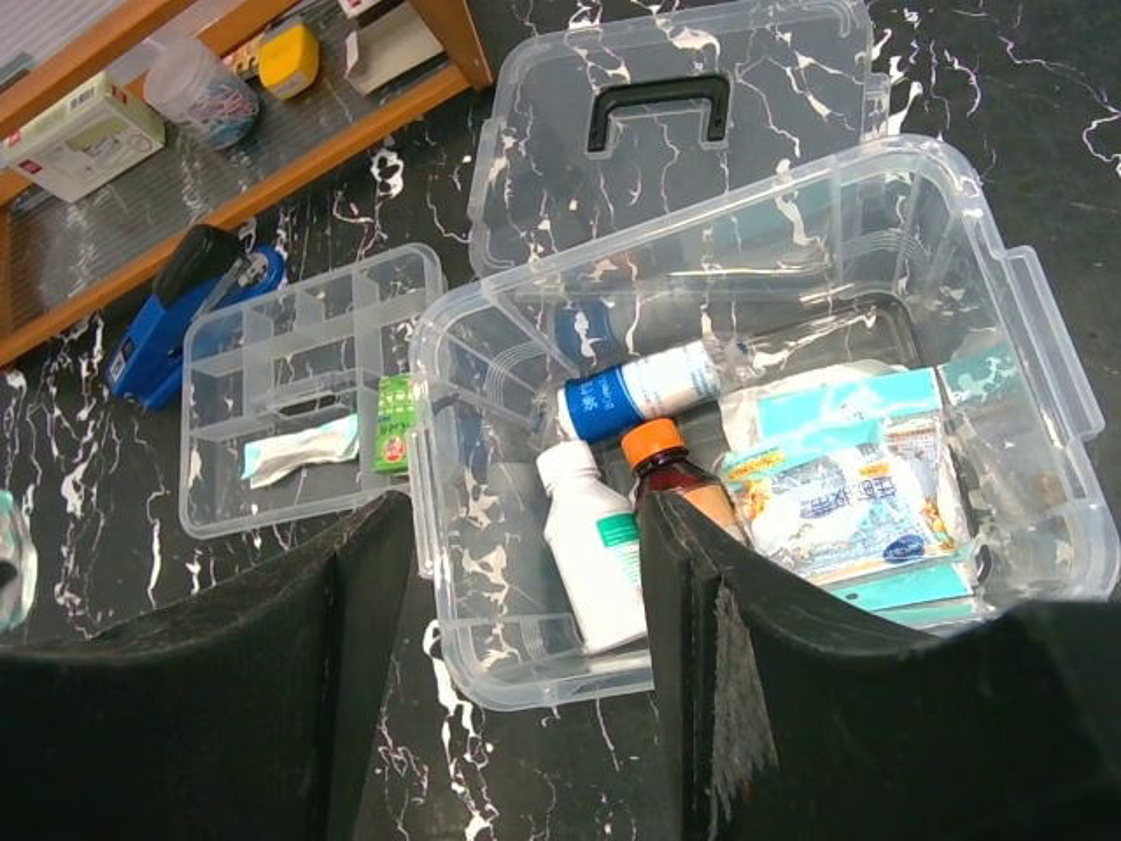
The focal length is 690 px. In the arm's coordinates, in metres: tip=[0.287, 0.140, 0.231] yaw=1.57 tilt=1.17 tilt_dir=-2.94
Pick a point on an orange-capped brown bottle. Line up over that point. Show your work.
Orange-capped brown bottle: pixel (666, 459)
Where the gripper would land: (715, 558)
Error right in the picture ≈ -0.014 m
Error up in the picture ≈ 0.044 m
Picture right, in the arm's axes = (cos(yaw), sin(yaw)) = (cos(1.57), sin(1.57)) = (0.001, 1.000)
Picture up, in the arm's axes = (-sin(yaw), cos(yaw)) = (-1.000, 0.001)
Move = error right × picture right + error up × picture up = -0.014 × (0.001, 1.000) + 0.044 × (-1.000, 0.001) = (-0.044, -0.014) m
Goal = tip + move = (0.287, 0.140) + (-0.044, -0.014) = (0.243, 0.126) m
Distance to move = √((-0.044)² + (-0.014)²) = 0.046 m
Lined up before moving (within 0.02 m)? 0.046 ≥ 0.02, so no
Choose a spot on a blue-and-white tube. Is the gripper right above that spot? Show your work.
Blue-and-white tube: pixel (640, 391)
Where the gripper would land: (715, 558)
Error right in the picture ≈ -0.026 m
Error up in the picture ≈ 0.080 m
Picture right, in the arm's axes = (cos(yaw), sin(yaw)) = (cos(1.57), sin(1.57)) = (0.001, 1.000)
Picture up, in the arm's axes = (-sin(yaw), cos(yaw)) = (-1.000, 0.001)
Move = error right × picture right + error up × picture up = -0.026 × (0.001, 1.000) + 0.080 × (-1.000, 0.001) = (-0.080, -0.026) m
Goal = tip + move = (0.287, 0.140) + (-0.080, -0.026) = (0.207, 0.114) m
Distance to move = √((-0.080)² + (-0.026)²) = 0.084 m
Lined up (within 0.02 m)? 0.084 ≥ 0.02, so no
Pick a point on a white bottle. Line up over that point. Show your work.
White bottle: pixel (594, 558)
Where the gripper would land: (715, 558)
Error right in the picture ≈ -0.047 m
Error up in the picture ≈ -0.001 m
Picture right, in the arm's axes = (cos(yaw), sin(yaw)) = (cos(1.57), sin(1.57)) = (0.001, 1.000)
Picture up, in the arm's axes = (-sin(yaw), cos(yaw)) = (-1.000, 0.001)
Move = error right × picture right + error up × picture up = -0.047 × (0.001, 1.000) + (-0.001) × (-1.000, 0.001) = (0.001, -0.047) m
Goal = tip + move = (0.287, 0.140) + (0.001, -0.047) = (0.288, 0.093) m
Distance to move = √(0.001² + (-0.047)²) = 0.047 m
Lined up before moving (within 0.02 m)? 0.047 ≥ 0.02, so no
